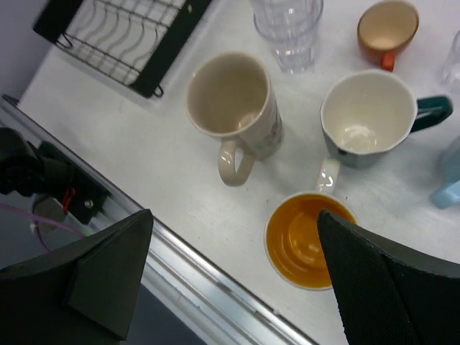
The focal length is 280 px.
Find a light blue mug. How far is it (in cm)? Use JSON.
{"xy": [446, 197], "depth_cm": 23.8}
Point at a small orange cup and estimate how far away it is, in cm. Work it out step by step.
Location: (389, 24)
Edge pixels: (362, 15), (408, 44)
Size in pixels = √((408 − 362)² + (44 − 15)²) = 54 px
Actual size ≈ 6.5 cm
Depth = focal length × actual size / size in pixels = 280 × 6.5 / 54 = 33.7 cm
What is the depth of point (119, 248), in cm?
10.8
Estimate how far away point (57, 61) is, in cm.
57.8
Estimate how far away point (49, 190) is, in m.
0.461
